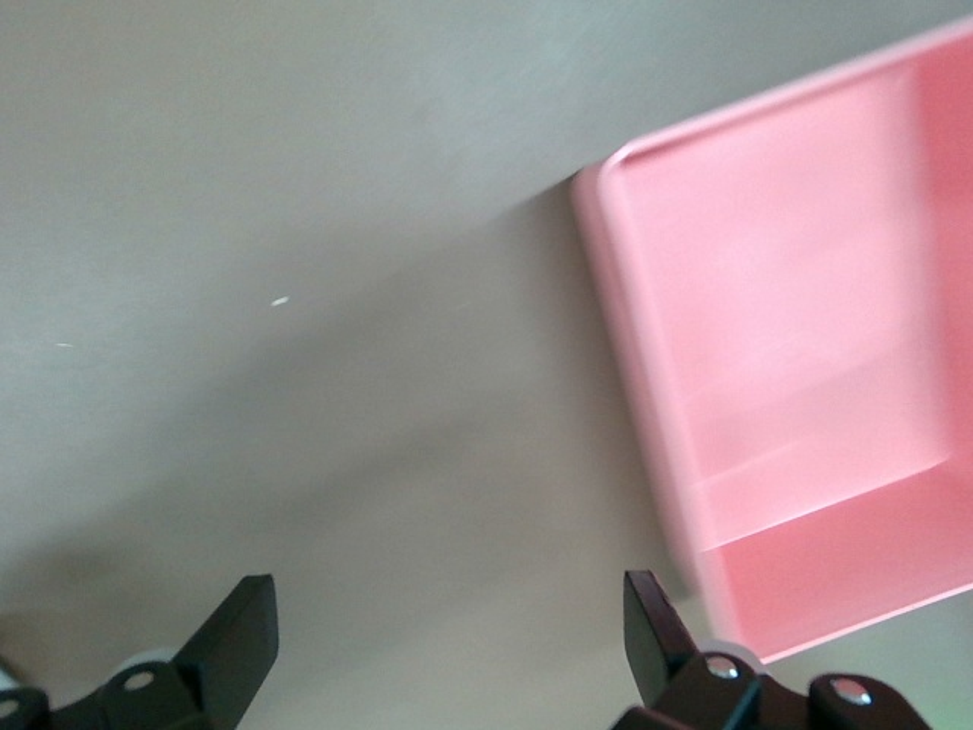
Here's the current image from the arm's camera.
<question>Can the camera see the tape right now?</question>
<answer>No.</answer>
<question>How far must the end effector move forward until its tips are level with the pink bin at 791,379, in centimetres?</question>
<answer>25.7</answer>
